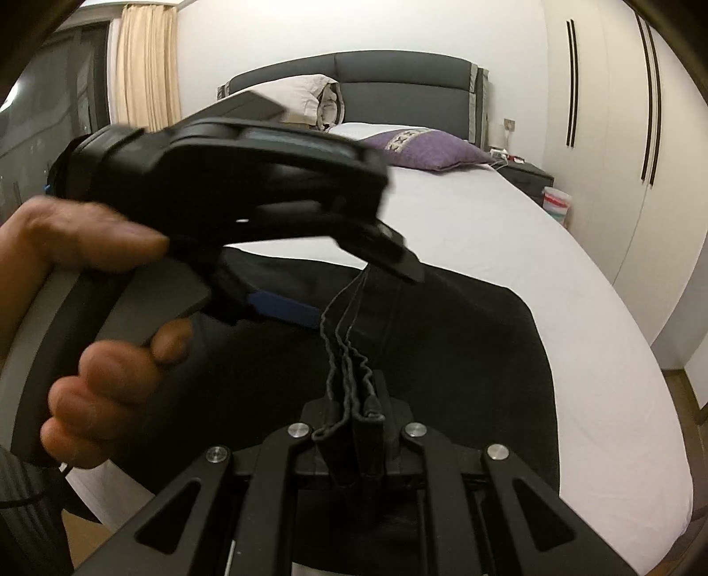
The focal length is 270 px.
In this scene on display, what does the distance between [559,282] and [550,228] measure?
24.6 centimetres

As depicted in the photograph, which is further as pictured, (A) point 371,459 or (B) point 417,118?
(B) point 417,118

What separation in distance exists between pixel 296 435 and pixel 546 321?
27.7 cm

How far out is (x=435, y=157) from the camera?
73.2 centimetres

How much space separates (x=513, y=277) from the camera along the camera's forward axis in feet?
0.997

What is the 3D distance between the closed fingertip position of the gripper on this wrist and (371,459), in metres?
0.058

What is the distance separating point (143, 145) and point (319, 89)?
1.598 meters

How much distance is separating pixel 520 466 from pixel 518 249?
39.8 centimetres

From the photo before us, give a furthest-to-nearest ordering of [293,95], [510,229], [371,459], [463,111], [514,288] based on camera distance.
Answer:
1. [463,111]
2. [293,95]
3. [510,229]
4. [514,288]
5. [371,459]

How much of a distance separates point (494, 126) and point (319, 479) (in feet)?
7.501

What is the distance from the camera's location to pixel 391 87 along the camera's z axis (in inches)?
54.57

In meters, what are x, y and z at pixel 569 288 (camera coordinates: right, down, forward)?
(0.296, -0.027, 0.286)

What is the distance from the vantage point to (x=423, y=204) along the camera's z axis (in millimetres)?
512

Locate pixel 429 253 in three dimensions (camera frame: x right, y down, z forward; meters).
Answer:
(0.102, -0.072, 0.346)

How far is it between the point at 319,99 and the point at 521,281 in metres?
1.471

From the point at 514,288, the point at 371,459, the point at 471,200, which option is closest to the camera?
the point at 371,459

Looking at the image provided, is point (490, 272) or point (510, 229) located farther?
point (510, 229)

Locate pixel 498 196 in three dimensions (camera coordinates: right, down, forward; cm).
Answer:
(38.2, -29.1, 59.9)

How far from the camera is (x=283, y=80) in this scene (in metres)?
1.134

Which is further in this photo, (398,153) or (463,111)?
(463,111)

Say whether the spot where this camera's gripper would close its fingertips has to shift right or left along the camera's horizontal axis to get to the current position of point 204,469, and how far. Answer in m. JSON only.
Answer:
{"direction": "left", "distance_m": 0.043}

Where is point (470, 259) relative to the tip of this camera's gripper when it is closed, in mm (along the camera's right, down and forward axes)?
(157, -102, 208)

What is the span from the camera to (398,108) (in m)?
1.456

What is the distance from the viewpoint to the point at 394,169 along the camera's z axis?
786 millimetres

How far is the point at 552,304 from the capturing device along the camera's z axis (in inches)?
10.28

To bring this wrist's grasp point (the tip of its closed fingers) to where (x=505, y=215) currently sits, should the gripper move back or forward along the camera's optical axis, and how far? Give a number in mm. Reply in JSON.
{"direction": "forward", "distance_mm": 359}

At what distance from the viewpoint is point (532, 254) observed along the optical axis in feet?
1.164
